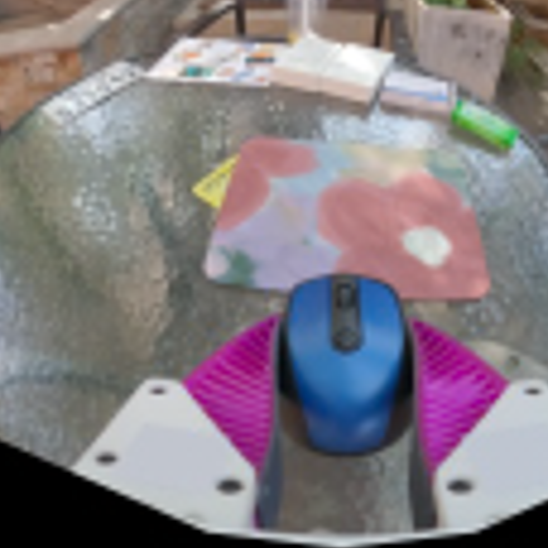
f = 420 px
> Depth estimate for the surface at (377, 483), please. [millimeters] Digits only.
261
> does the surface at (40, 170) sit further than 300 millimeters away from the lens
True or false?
True
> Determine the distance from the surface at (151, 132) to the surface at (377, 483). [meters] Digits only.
0.461
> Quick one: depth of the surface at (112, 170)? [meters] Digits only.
0.462
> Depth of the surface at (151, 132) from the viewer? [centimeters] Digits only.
50.2
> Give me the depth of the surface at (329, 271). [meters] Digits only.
0.366
